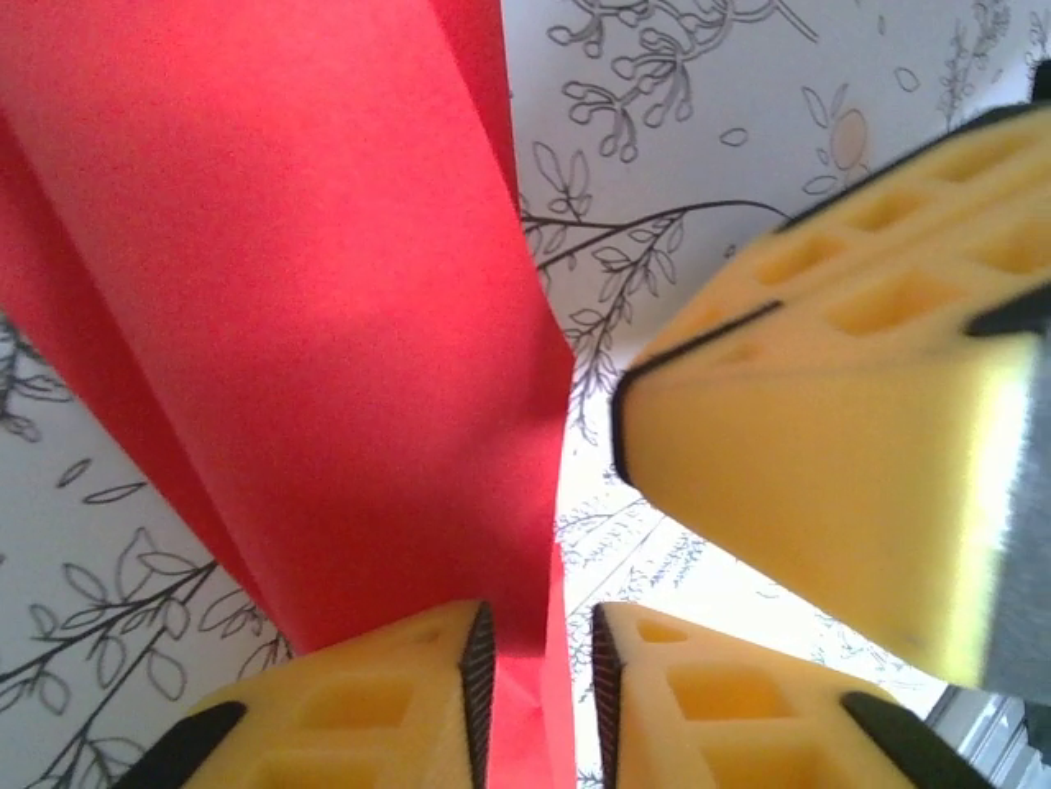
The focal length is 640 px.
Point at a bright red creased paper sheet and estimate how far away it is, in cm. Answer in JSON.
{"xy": [268, 262], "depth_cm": 7.0}
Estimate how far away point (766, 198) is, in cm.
12.0
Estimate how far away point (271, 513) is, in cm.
7.6
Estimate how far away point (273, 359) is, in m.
0.07
